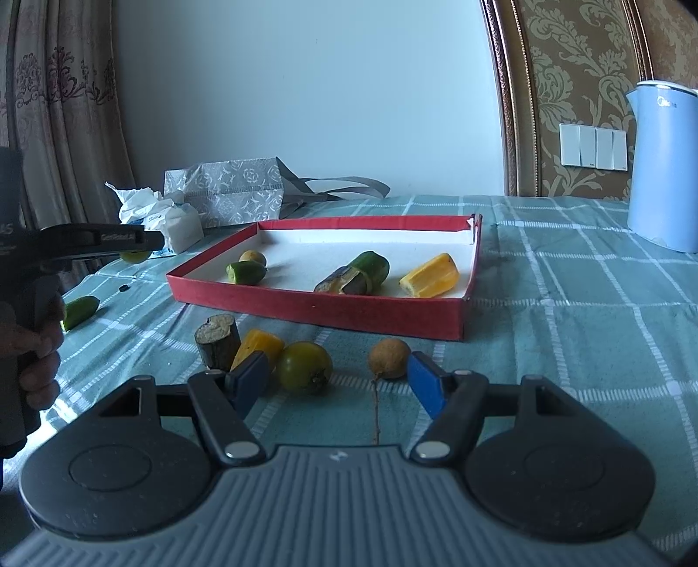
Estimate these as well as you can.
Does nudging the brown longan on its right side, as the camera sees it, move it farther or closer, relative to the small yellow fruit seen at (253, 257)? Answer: Closer.
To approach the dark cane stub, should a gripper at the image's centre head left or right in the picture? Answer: Left.
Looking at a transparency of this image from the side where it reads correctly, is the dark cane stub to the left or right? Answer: Left.
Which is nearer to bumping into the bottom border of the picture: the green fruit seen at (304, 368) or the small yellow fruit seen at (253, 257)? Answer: The green fruit.
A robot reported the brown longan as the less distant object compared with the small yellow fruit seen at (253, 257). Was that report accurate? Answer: Yes.
